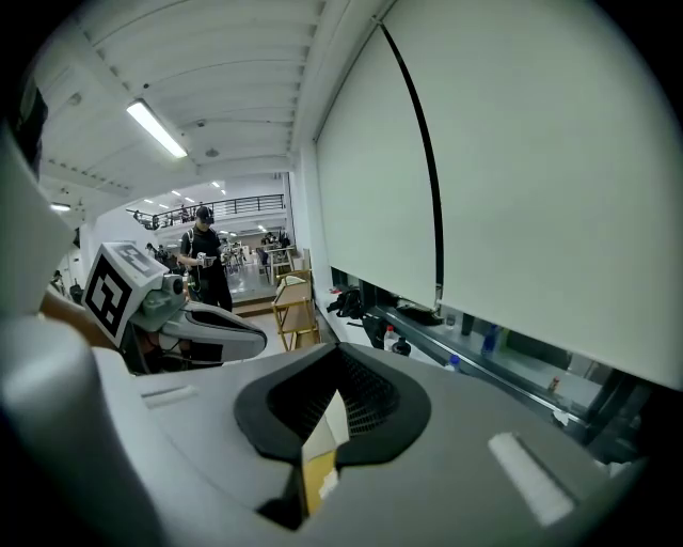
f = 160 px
Question: Please tell me the depth of the point at x=324, y=321 as seen from the camera. In m, please. A rough figure will do.
Answer: Depth: 2.2 m.

Question: Estimate depth: the point at x=411, y=296. In m, please. A rough figure will do.
Answer: Around 0.8 m.

Question: What is the direct line distance between the point at x=333, y=222 and the point at x=324, y=321 in m? A rough figure will do.
Answer: Estimated: 1.3 m.

Question: Which is more close to camera, the point at x=333, y=222 or the point at x=224, y=211?
Answer: The nearer one is the point at x=333, y=222.

Question: closer to camera: the point at x=219, y=149 or the point at x=431, y=171?
Answer: the point at x=431, y=171

